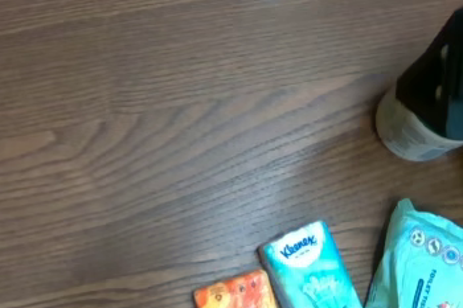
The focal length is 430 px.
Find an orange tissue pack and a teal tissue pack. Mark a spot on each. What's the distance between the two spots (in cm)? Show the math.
Orange tissue pack: pixel (237, 306), depth ≈ 29.2 cm
Teal tissue pack: pixel (302, 258), depth ≈ 30.3 cm
Gap in the image plane ≈ 5.5 cm
Depth gap = 30.3 - 29.2 = 1.1 cm
Straight-line distance = √(gap in the image plane² + depth gap²) = √(5.5² + 1.1²) = 5.6 cm
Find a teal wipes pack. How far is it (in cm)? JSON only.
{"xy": [422, 284], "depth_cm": 31.5}
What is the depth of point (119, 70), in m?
0.343
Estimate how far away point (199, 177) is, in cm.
33.5
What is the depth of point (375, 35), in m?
0.369
